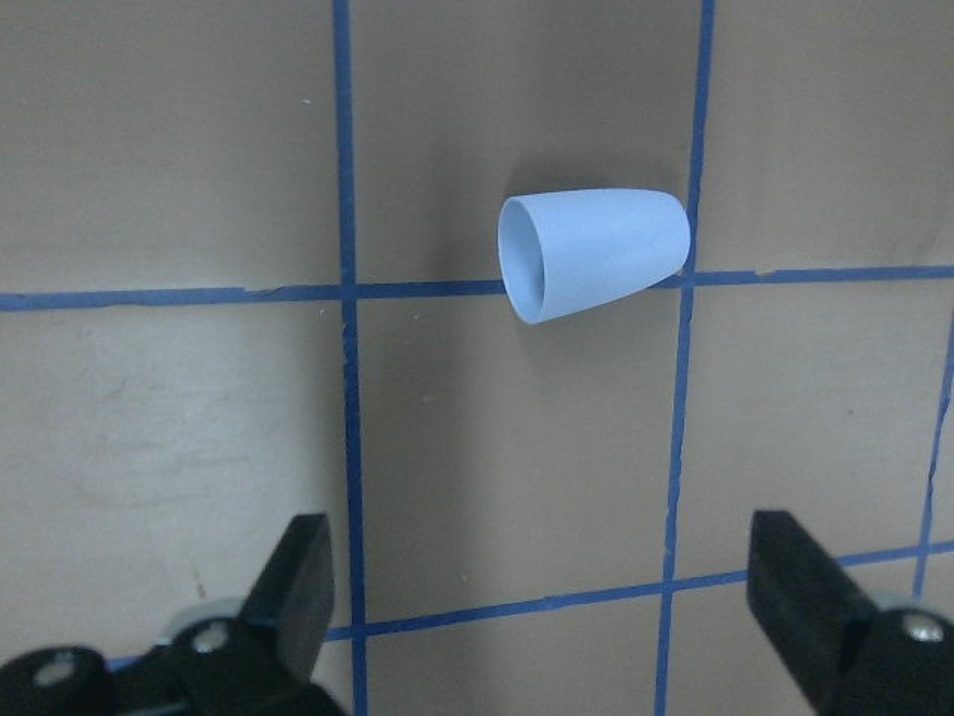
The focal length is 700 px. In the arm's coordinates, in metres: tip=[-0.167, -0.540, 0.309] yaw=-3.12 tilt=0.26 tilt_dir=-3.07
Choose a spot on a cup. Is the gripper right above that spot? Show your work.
Cup: at (577, 249)
Where the gripper would land: (395, 328)
Gap right in the image ≈ 0.099 m
Gap up in the image ≈ 0.051 m
Image right, in the arm's axes = (cos(yaw), sin(yaw)) = (cos(-3.12), sin(-3.12)) = (-1.000, -0.022)
Image up, in the arm's axes = (-sin(yaw), cos(yaw)) = (0.022, -1.000)
Move = gap right · image right + gap up · image up = 0.099 · (-1.000, -0.022) + 0.051 · (0.022, -1.000) = (-0.098, -0.053) m
Goal = tip + move = (-0.167, -0.540) + (-0.098, -0.053) = (-0.265, -0.593) m
Distance to move = √((-0.098)² + (-0.053)²) = 0.111 m
Lined up (within 0.02 m)? 0.111 ≥ 0.02, so no
